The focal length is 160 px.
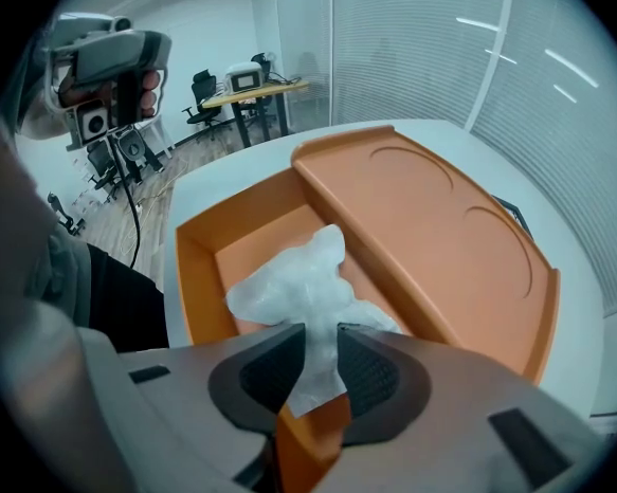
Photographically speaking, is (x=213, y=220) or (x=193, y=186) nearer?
(x=213, y=220)

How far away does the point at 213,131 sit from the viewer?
257.8 centimetres

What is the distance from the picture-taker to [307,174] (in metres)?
0.133

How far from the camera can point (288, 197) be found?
0.571 ft

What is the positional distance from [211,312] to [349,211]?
0.131 metres

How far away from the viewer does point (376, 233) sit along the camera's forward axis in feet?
0.317

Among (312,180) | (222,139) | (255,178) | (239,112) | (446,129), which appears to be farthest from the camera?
(222,139)

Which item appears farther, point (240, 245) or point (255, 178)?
point (255, 178)

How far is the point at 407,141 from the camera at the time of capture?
15.2cm

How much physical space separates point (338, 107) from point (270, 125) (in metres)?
1.735

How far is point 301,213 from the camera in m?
0.187

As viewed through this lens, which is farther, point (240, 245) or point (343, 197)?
point (240, 245)

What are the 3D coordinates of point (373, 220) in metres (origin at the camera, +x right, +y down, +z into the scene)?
(0.043, -0.017, 0.101)

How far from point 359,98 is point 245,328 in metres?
1.364

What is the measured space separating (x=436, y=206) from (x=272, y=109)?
3.373m

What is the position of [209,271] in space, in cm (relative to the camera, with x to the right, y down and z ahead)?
(-9.8, 2.4, 14.4)

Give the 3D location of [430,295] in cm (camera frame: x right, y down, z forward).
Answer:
(6.8, 2.8, 7.4)

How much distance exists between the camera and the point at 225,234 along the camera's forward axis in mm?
166

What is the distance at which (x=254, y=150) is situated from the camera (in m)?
0.303

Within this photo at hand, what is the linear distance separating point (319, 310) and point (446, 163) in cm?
19.5

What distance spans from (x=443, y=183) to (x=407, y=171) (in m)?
0.037

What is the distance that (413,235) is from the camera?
0.092 m

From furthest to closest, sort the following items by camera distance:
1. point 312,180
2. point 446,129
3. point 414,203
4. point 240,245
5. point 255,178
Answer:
point 446,129
point 255,178
point 240,245
point 312,180
point 414,203
